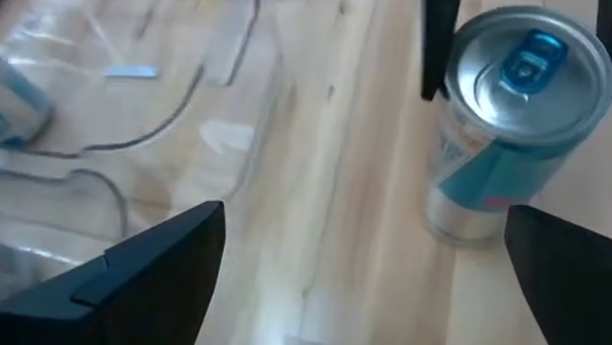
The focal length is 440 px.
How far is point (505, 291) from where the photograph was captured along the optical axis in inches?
9.27

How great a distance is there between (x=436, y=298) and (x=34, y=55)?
350mm

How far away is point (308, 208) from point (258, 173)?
0.04m

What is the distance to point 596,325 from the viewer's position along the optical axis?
7.5 centimetres

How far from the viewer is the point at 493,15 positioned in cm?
14.2

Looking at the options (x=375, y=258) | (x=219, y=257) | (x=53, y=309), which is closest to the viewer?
(x=53, y=309)

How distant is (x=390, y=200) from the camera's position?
26.5cm

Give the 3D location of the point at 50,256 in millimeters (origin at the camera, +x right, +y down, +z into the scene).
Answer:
(-159, 52, 283)

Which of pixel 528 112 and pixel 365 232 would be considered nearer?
pixel 528 112

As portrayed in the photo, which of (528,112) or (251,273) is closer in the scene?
(528,112)

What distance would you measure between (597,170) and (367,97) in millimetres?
149

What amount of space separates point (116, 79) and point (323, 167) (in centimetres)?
17.6

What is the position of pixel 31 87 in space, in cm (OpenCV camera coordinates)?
(-18.7, -5.8, 30.5)

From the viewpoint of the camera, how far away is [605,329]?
0.240ft

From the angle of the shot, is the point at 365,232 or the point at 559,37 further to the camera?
the point at 365,232

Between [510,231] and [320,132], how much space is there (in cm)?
19.4

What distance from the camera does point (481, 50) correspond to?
0.14m

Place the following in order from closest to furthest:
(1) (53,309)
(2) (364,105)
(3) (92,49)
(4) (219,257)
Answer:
1. (1) (53,309)
2. (4) (219,257)
3. (2) (364,105)
4. (3) (92,49)

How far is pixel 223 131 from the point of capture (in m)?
0.30

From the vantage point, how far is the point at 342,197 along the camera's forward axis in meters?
0.27

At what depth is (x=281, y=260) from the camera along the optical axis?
0.26 m

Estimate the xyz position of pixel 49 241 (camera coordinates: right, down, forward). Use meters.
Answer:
(-0.162, 0.043, 0.287)

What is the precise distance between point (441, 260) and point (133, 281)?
0.684ft
